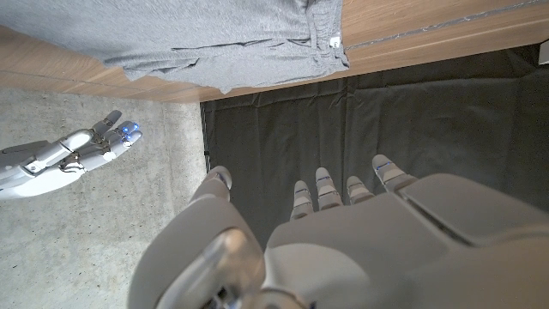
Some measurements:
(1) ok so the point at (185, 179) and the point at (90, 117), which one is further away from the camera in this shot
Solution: The point at (185, 179).
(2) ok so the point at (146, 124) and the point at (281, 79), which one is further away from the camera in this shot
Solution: The point at (146, 124).
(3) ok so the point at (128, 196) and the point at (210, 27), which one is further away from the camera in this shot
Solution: The point at (128, 196).
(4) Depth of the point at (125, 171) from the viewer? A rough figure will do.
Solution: 89 cm.
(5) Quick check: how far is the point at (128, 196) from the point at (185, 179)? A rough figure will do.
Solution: 29 cm.
